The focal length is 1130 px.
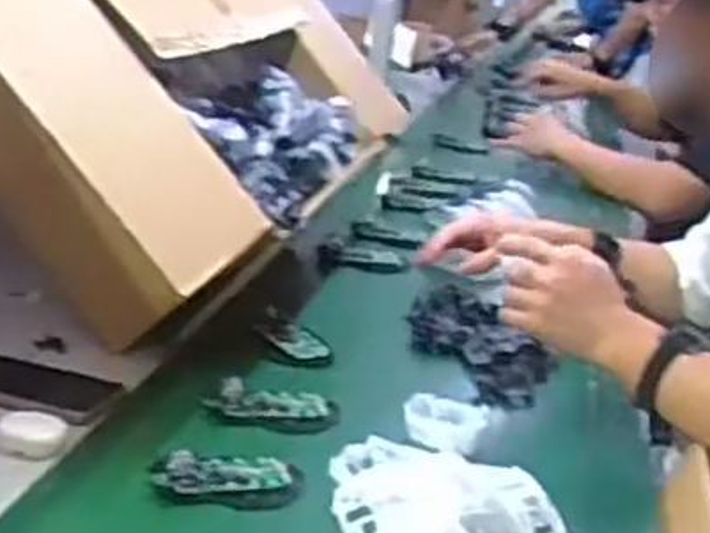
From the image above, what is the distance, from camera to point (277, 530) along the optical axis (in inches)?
31.94

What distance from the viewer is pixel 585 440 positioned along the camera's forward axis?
1085mm

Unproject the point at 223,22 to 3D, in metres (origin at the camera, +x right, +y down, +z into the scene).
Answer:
(-0.160, -0.298, 1.376)

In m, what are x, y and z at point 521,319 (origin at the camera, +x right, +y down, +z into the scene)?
(0.165, 0.053, 1.130)

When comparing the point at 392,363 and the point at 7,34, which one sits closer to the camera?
the point at 7,34

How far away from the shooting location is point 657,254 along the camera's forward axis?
5.147 ft

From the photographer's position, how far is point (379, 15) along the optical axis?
2659mm

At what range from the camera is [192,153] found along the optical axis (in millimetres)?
1028

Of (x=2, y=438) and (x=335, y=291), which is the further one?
(x=335, y=291)

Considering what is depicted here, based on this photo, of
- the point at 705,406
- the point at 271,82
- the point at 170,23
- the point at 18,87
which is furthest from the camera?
the point at 271,82

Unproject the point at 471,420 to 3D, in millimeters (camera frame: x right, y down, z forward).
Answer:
(107, 141, 1042)

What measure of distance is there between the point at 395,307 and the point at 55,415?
1.780ft

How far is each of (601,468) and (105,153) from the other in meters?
0.513

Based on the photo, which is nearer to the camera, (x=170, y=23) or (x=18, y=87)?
(x=18, y=87)

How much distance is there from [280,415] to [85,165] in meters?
0.286

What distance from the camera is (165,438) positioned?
96.2 centimetres

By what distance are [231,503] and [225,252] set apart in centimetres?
21.7

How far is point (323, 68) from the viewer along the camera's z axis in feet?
5.268

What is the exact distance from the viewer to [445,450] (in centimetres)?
92.9

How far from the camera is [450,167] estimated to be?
2428mm

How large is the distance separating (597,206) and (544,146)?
0.729 ft

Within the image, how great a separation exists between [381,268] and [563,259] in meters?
0.469

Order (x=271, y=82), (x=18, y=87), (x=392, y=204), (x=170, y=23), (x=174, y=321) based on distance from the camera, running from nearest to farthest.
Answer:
(x=18, y=87) < (x=174, y=321) < (x=170, y=23) < (x=271, y=82) < (x=392, y=204)
